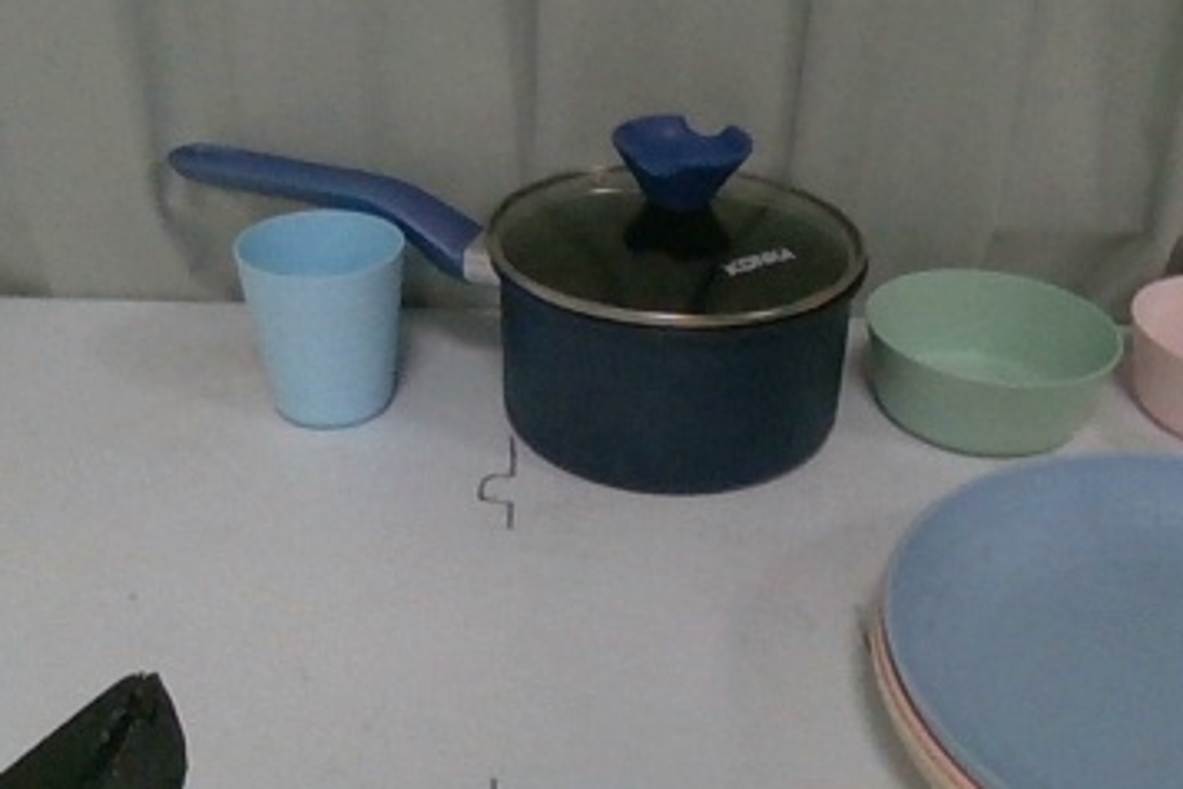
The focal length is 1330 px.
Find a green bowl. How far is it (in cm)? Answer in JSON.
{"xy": [956, 333], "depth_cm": 67.7}
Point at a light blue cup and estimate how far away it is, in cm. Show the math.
Pixel: (323, 266)
Endpoints: (319, 210), (319, 425)
Apparent span = 425 − 210 = 215 px
Real span ≈ 10.2 cm
Depth = focal length × real span / apparent span = 1330 × 10.2 / 215 = 63.1 cm
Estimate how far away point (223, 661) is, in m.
0.480
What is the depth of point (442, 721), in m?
0.457
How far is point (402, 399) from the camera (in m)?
0.642
